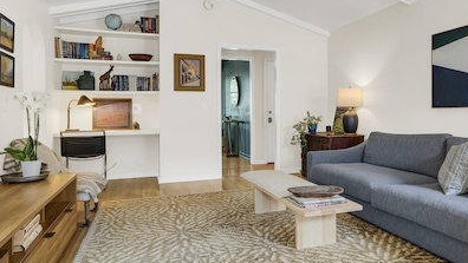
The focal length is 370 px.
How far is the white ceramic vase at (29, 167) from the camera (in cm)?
263.5
